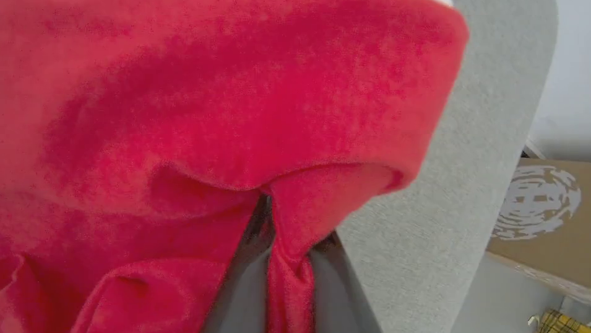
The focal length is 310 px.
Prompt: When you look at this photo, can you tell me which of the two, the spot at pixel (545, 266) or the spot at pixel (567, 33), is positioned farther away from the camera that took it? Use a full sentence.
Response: Of the spot at pixel (545, 266) and the spot at pixel (567, 33), the one farther from the camera is the spot at pixel (545, 266).

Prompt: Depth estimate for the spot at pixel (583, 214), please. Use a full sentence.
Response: The camera sees the spot at pixel (583, 214) at a depth of 53.5cm.

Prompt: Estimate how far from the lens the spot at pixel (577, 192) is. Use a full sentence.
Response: The camera is separated from the spot at pixel (577, 192) by 55.4cm.

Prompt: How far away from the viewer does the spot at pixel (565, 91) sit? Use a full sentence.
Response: In this image, the depth of the spot at pixel (565, 91) is roughly 52.7cm.

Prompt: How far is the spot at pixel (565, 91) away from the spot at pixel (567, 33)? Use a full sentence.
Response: distance from the spot at pixel (565, 91) to the spot at pixel (567, 33) is roughly 14.2cm

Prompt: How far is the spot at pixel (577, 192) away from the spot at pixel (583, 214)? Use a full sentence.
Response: A string stretched from the spot at pixel (577, 192) to the spot at pixel (583, 214) would measure 4.2cm.

